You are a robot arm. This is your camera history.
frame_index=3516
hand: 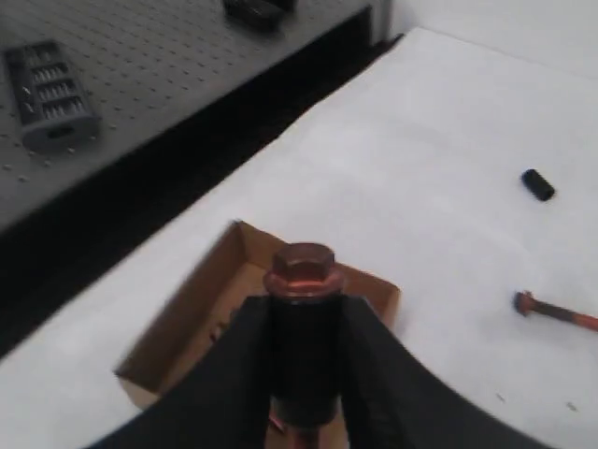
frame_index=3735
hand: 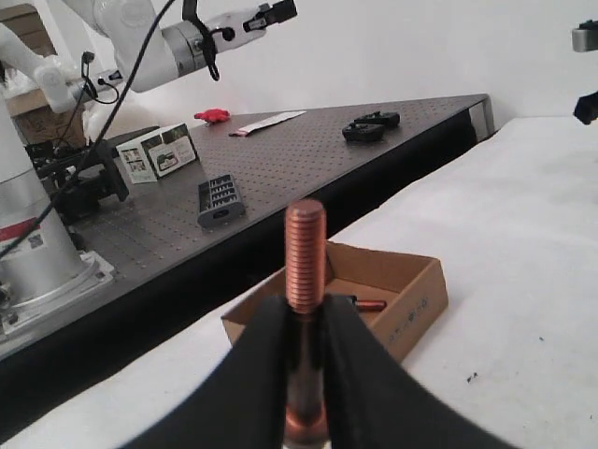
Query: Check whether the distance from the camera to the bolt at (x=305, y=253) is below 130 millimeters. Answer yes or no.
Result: Yes
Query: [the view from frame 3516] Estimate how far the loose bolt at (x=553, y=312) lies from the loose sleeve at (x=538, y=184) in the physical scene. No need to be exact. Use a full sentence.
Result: The Euclidean distance from the loose sleeve at (x=538, y=184) to the loose bolt at (x=553, y=312) measures 156 millimeters.
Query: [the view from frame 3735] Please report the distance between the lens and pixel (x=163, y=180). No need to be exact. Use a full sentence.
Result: From the lens, pixel (x=163, y=180) is about 1050 millimeters away.
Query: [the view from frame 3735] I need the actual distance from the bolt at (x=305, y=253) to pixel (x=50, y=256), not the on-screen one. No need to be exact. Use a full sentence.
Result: The vector from the bolt at (x=305, y=253) to pixel (x=50, y=256) has a length of 554 millimeters.
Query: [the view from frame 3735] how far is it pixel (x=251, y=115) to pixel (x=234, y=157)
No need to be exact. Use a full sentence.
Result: Going straight from pixel (x=251, y=115) to pixel (x=234, y=157) covers 634 millimeters.
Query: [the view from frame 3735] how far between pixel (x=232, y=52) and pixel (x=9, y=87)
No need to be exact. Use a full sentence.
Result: Between pixel (x=232, y=52) and pixel (x=9, y=87), the distance is 1577 millimeters.
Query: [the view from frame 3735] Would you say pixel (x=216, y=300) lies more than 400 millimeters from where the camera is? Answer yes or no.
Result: Yes
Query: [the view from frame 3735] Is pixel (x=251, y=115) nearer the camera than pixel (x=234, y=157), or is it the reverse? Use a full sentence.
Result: Out of pixel (x=251, y=115) and pixel (x=234, y=157), closest to the camera is pixel (x=234, y=157).
